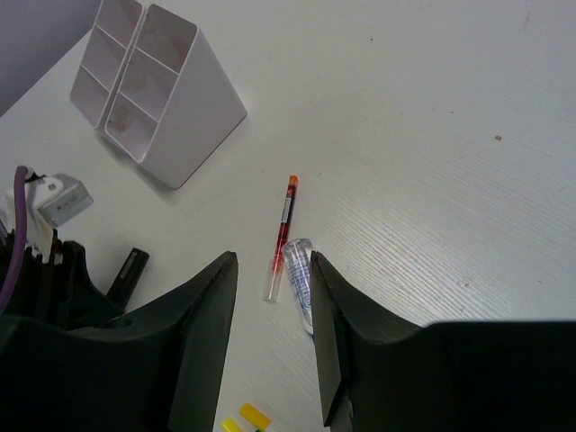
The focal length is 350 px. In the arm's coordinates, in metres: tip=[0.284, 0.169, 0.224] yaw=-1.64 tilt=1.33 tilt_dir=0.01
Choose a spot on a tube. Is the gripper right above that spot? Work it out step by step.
Tube: pixel (300, 271)
Going straight down, the gripper lands at: (345, 329)
Gap right in the image ≈ -0.036 m
Gap up in the image ≈ 0.051 m
Image right, in the arm's axes = (cos(yaw), sin(yaw)) = (cos(-1.64), sin(-1.64)) = (-0.069, -0.998)
Image up, in the arm's axes = (-sin(yaw), cos(yaw)) = (0.998, -0.069)
Move = gap right × image right + gap up × image up = -0.036 × (-0.069, -0.998) + 0.051 × (0.998, -0.069) = (0.053, 0.032) m
Goal = tip + move = (0.284, 0.169) + (0.053, 0.032) = (0.337, 0.201) m
Length of the move = √(0.053² + 0.032²) = 0.062 m
Lined up (within 0.02 m)? 0.062 ≥ 0.02, so no
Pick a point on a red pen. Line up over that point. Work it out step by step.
Red pen: pixel (282, 236)
Going straight down, the gripper lands at: (345, 329)
Gap right in the image ≈ -0.061 m
Gap up in the image ≈ 0.097 m
Image right, in the arm's axes = (cos(yaw), sin(yaw)) = (cos(-1.64), sin(-1.64)) = (-0.069, -0.998)
Image up, in the arm's axes = (-sin(yaw), cos(yaw)) = (0.998, -0.069)
Move = gap right × image right + gap up × image up = -0.061 × (-0.069, -0.998) + 0.097 × (0.998, -0.069) = (0.101, 0.054) m
Goal = tip + move = (0.284, 0.169) + (0.101, 0.054) = (0.385, 0.223) m
Length of the move = √(0.101² + 0.054²) = 0.115 m
Lined up already (within 0.02 m)? 0.115 ≥ 0.02, so no
